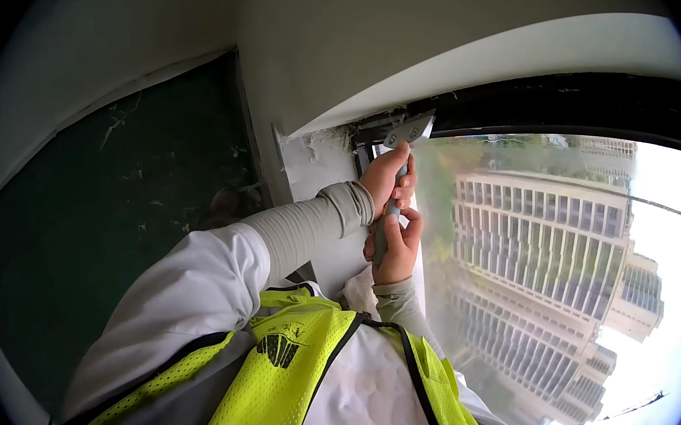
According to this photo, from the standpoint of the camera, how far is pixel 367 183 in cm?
31.8

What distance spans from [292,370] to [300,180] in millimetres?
393

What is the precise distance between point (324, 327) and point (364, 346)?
52mm

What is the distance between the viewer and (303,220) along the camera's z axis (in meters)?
0.276

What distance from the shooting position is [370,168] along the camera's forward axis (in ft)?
1.088

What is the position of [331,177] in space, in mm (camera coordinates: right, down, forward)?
(-19, -72, 517)

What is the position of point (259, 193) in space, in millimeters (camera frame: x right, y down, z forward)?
(-354, -84, 1066)

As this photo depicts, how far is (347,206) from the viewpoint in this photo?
306mm

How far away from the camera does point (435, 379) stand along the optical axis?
184 millimetres

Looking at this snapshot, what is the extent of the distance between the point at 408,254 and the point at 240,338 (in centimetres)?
24.1

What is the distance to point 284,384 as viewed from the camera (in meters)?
0.133

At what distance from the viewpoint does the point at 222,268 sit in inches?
7.85

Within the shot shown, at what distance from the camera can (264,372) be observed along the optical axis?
12.5 cm

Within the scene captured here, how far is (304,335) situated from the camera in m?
0.181

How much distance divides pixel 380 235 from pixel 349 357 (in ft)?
0.621

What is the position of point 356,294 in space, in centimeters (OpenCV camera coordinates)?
(3.3, 17.0, 50.2)
